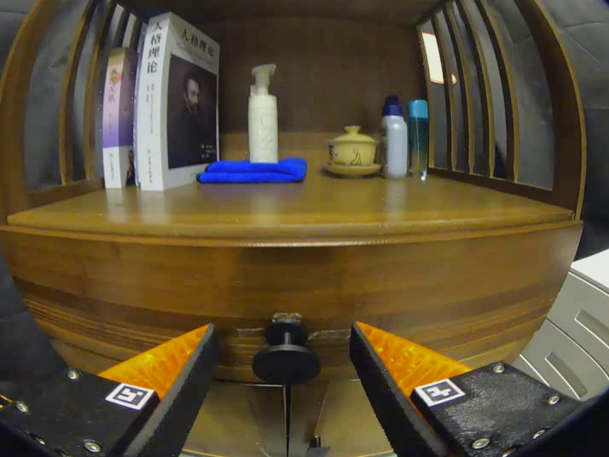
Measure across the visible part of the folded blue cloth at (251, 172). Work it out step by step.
Actual size ≈ 13.4 cm
Edge pixels: (198, 175), (306, 169)
Size in the image = √((306 − 198)² + (175 − 169)²) = 108 px
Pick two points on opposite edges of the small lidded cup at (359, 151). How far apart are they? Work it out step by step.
Actual size ≈ 7.1 cm
Edge pixels: (327, 151), (379, 151)
Size in the image = 379 − 327 = 52 px
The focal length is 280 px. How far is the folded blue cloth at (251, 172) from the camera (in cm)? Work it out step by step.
Distance = focal length × actual size ÷ size in the image = 280 × 13.4 ÷ 108 = 34.7 cm
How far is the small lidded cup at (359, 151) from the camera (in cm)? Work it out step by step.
Distance = focal length × actual size ÷ size in the image = 280 × 7.1 ÷ 52 = 38.2 cm
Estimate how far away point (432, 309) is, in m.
0.154
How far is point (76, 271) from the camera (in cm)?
15.7
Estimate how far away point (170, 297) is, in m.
0.155
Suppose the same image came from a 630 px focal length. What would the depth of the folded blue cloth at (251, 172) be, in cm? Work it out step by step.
Distance = focal length × actual size ÷ size in the image = 630 × 13.4 ÷ 108 = 78.2 cm
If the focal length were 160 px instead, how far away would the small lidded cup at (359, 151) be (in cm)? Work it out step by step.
Distance = focal length × actual size ÷ size in the image = 160 × 7.1 ÷ 52 = 21.8 cm
